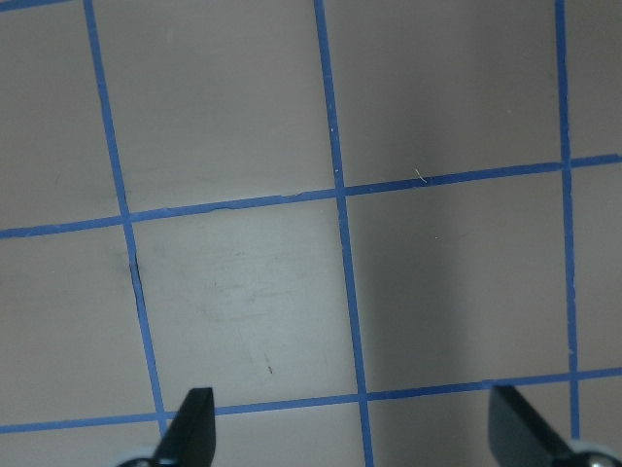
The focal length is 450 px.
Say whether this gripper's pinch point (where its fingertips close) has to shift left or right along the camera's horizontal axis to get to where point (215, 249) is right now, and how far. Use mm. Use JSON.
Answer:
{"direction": "left", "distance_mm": 124}

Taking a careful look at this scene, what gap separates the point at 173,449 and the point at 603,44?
0.541 m

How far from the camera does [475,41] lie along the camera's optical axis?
0.464 m

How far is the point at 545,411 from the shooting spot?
1.695 ft

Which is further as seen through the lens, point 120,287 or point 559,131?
point 120,287

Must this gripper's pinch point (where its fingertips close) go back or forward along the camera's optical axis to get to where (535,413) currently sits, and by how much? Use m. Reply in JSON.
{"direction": "back", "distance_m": 0.035}

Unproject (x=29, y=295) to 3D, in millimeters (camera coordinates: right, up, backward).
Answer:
(-331, -73, -519)

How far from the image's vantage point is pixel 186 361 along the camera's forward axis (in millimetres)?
524

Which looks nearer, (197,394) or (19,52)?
(197,394)

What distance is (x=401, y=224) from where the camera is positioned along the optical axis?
493 mm

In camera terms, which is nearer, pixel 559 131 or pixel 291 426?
pixel 559 131

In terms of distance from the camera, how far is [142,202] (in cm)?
50.0

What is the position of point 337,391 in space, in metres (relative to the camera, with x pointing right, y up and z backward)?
(0.026, -0.185, -0.523)

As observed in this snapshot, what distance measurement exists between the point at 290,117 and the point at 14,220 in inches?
13.13

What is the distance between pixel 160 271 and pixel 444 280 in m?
0.319

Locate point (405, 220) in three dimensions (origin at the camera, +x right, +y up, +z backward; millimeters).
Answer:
(99, 13, -492)

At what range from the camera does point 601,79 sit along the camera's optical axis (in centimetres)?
46.4

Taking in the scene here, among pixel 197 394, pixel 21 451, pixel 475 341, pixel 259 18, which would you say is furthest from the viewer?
pixel 21 451

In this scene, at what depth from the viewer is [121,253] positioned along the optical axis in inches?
20.02

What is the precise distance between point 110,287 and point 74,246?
2.40 inches

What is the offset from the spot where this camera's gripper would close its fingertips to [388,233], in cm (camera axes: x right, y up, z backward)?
(6.8, 5.8, -33.4)

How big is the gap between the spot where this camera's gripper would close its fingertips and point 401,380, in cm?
38.5

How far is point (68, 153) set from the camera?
0.494 metres

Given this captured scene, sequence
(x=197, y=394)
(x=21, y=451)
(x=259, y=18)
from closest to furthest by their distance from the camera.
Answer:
(x=197, y=394), (x=259, y=18), (x=21, y=451)

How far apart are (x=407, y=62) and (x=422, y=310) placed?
26.9 centimetres

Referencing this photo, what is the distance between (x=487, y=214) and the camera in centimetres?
48.8

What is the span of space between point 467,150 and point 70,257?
1.501 feet
